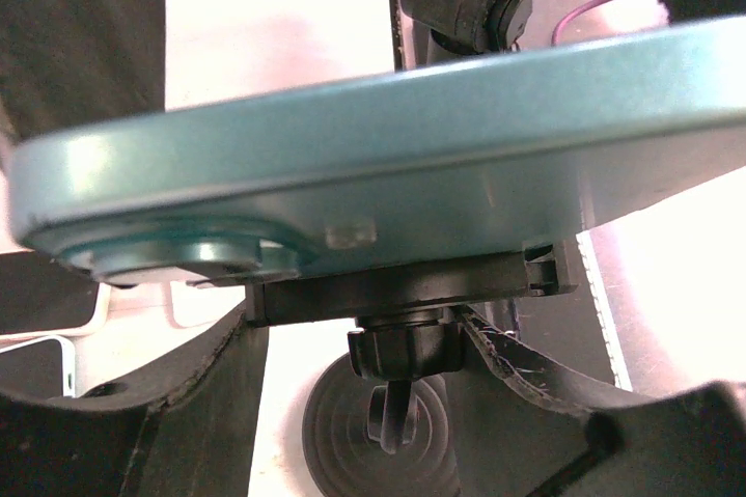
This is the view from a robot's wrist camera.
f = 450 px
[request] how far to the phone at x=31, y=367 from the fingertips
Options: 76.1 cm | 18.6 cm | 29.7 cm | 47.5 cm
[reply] 29.7 cm
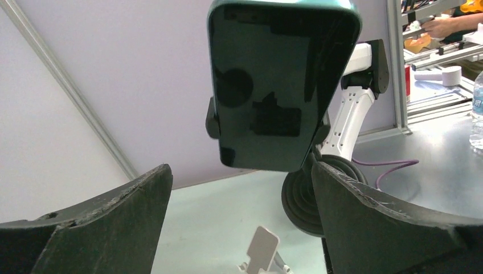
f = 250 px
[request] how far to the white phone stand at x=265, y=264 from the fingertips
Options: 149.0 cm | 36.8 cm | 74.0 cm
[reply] 36.8 cm
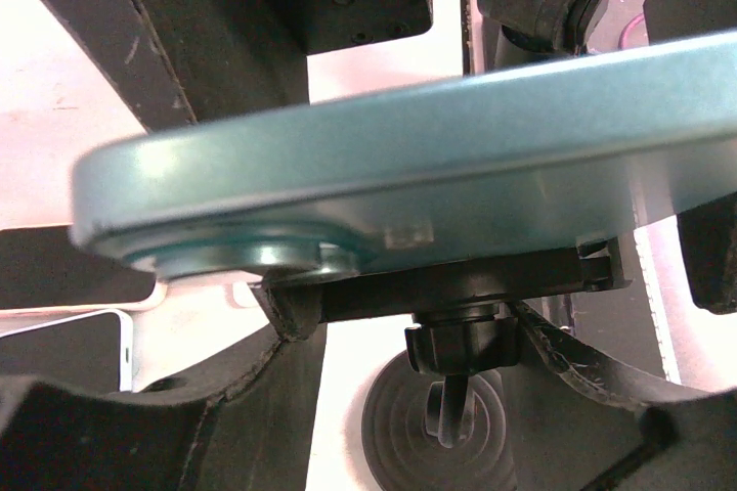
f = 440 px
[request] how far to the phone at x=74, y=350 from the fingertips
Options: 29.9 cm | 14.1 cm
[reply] 29.9 cm
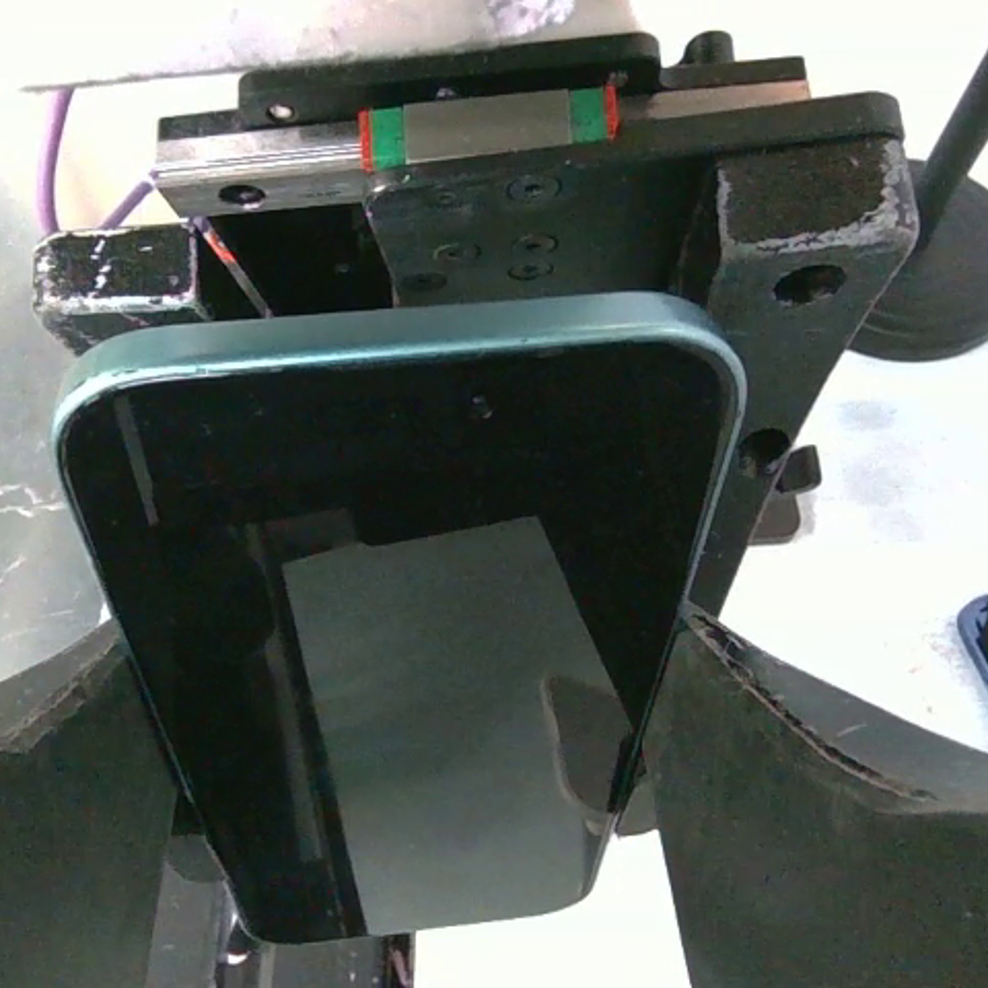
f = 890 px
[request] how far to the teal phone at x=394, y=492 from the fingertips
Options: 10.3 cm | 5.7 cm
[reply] 5.7 cm
